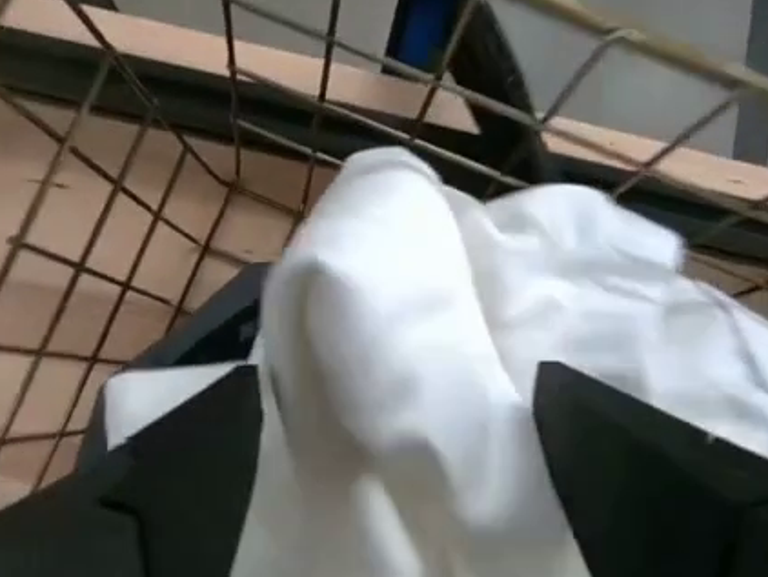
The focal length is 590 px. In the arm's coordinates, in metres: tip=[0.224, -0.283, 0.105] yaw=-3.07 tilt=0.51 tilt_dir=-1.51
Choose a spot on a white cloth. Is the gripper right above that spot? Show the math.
White cloth: pixel (488, 357)
Where the gripper would land: (408, 383)
Offset right in the image ≈ 0.015 m
Offset up in the image ≈ 0.005 m
Image right, in the arm's axes = (cos(yaw), sin(yaw)) = (cos(-3.07), sin(-3.07)) = (-0.997, -0.072)
Image up, in the arm's axes = (-sin(yaw), cos(yaw)) = (0.072, -0.997)
Move = offset right · image right + offset up · image up = 0.015 · (-0.997, -0.072) + 0.005 · (0.072, -0.997) = (-0.015, -0.006) m
Target = tip + move = (0.224, -0.283) + (-0.015, -0.006) = (0.209, -0.289) m
Length of the move = √((-0.015)² + (-0.006)²) = 0.016 m
Lined up (within 0.02 m)? 0.016 < 0.02, so yes
